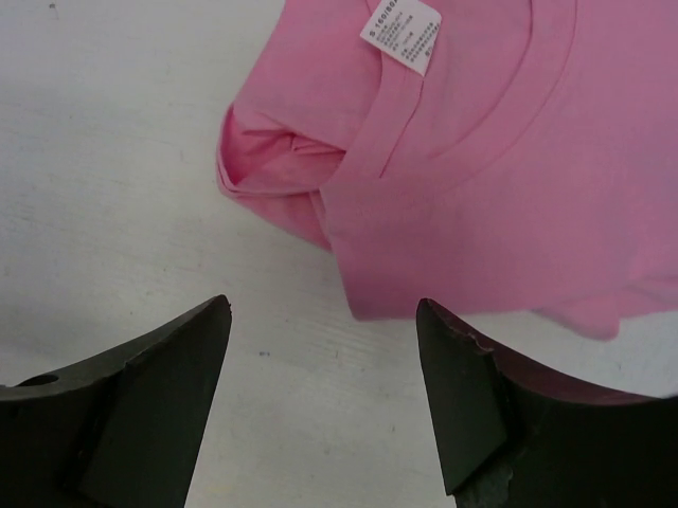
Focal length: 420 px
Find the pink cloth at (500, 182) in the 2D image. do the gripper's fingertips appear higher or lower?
lower
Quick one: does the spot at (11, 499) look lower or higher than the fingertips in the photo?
lower
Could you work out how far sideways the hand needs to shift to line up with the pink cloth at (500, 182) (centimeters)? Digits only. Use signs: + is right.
+8.8
